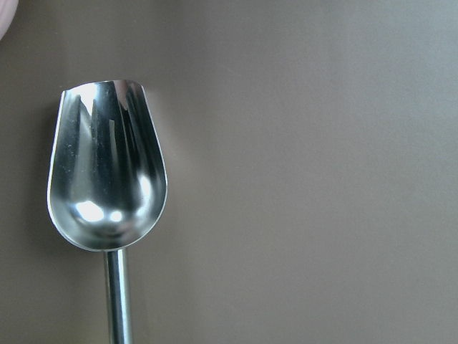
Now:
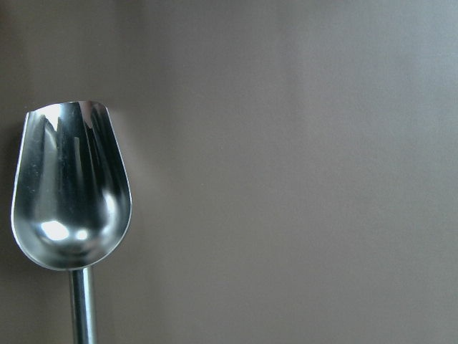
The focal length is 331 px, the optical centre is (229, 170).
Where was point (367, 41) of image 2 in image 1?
[418, 15]
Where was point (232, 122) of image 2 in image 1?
[270, 102]
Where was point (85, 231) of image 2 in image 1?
[119, 213]
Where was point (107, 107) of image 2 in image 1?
[143, 86]
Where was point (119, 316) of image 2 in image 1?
[152, 299]
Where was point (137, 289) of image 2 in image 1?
[170, 272]
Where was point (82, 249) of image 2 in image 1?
[117, 231]
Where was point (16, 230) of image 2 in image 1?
[52, 209]
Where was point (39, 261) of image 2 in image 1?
[74, 241]
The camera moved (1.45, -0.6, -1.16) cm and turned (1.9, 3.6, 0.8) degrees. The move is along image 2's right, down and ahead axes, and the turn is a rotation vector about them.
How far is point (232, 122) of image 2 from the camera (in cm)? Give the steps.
Same point in image 1: (270, 102)
Lens distortion: small
Corrected for the turn = (270, 102) rotated by (-1.9, -3.6, -0.8) degrees = (248, 113)
Shift in x = 248 - 232 = 16 px
Pixels from centre = 248 - 229 = 19 px
Depth = (focal length * move right - pixels from centre * move ahead) / shift = (331 * 1.45 - 19 * (-1.16)) / 16 = (479.95 - (-22.04)) / 16 = 501.99 / 16 = 31.4 cm
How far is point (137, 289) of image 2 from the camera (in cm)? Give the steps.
Same point in image 1: (170, 272)
Lens distortion: small
Corrected for the turn = (170, 272) rotated by (-1.9, -3.6, -0.8) degrees = (149, 287)
Shift in x = 149 - 137 = 12 px
Pixels from centre = 149 - 229 = -80 px
Depth = (focal length * move right - pixels from centre * move ahead) / shift = (331 * 1.45 - (-80) * (-1.16)) / 12 = (479.95 - 92.8) / 12 = 387.15 / 12 = 32.3 cm
